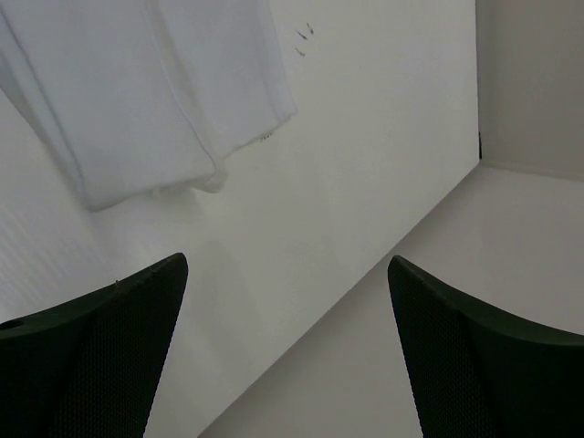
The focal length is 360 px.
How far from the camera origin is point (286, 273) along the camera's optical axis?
0.373 metres

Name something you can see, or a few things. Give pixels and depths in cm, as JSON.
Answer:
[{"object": "clothing", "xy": [137, 91], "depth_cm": 22.9}]

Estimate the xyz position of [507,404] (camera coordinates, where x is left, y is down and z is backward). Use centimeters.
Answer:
(-3.7, 3.4, -6.4)

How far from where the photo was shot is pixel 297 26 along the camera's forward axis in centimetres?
30.4

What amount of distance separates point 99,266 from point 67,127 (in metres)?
0.097

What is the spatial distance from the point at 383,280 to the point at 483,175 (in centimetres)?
27.7

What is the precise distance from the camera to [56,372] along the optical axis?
2.80 inches

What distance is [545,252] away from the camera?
0.443m

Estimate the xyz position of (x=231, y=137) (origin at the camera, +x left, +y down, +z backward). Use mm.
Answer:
(56, -64, -291)

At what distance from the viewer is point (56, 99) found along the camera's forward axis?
0.209 meters

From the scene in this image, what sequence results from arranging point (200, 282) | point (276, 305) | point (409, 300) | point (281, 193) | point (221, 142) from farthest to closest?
1. point (276, 305)
2. point (281, 193)
3. point (200, 282)
4. point (221, 142)
5. point (409, 300)

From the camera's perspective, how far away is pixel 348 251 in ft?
1.412

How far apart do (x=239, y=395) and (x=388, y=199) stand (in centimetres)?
28.6

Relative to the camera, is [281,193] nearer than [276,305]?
Yes

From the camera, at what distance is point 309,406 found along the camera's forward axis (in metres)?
0.370

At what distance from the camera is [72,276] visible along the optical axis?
243 millimetres

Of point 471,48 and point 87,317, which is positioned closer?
point 87,317

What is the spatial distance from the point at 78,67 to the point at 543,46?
0.530 metres
